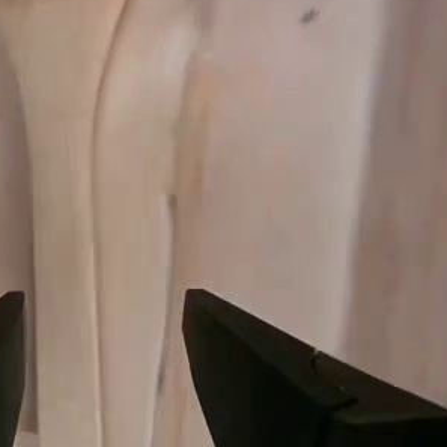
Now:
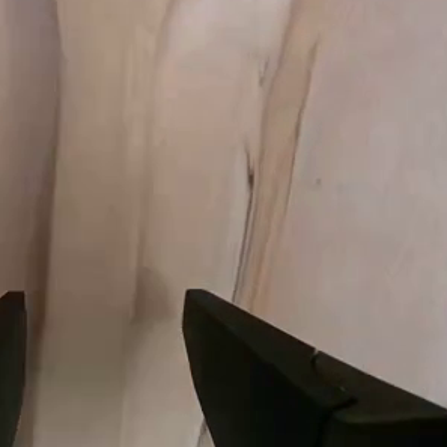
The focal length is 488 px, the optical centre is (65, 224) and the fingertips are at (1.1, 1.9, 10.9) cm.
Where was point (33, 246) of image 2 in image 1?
[26, 260]
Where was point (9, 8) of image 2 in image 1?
out of view
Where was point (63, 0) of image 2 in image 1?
[28, 100]
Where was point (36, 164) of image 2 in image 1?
[23, 206]
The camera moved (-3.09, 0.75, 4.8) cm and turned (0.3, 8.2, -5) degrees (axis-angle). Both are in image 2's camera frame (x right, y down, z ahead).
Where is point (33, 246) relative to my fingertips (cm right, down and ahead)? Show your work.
Match in image 1: (26, 260)
Lens distortion: small
Without the rotation = (26, 260) rotated by (-0.3, -8.2, 5) degrees = (-49, 257)
Parallax in x = -49 − 33 = -82 px
Pixels from centre = -49 − 65 = -114 px
Depth = (focal length × move right − pixels from centre × move ahead) / parallax = (488 × (-3.09) − (-114) × 4.8) / (-82) = (-1507.92 − (-547.2)) / (-82) = -960.72 / (-82) = 11.7 cm
Right of the camera = (x − centre x) × depth / focal length = (33 − 65) × 11.7 / 488 = -0.8 cm
Down from the camera = (y − centre y) × depth / focal length = (246 − 224) × 11.7 / 488 = 0.5 cm
From the fingertips = (right, down, depth) − fingertips = (-0.8, 0.5, 11.7) − (1.1, 1.9, 10.9) = (-1.9, -1.4, 0.8) cm
Is that point where the fingertips would close? maybe
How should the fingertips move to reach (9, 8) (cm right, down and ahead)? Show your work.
Match in image 1: out of view, so can't triangulate
Estimated depth ≈ 11.8 cm
Right of the camera = (x − centre x) × depth / focal length = (9 − 65) × 11.8 / 488 = -1.4 cm
Down from the camera = (y − centre y) × depth / focal length = (8 − 224) × 11.8 / 488 = -5.2 cm
From the fingertips = (right, down, depth) − fingertips = (-1.4, -5.2, 11.8) − (1.1, 1.9, 10.9) = (-2.5, -7.1, 0.9) cm
Is that point where the fingertips would close? no
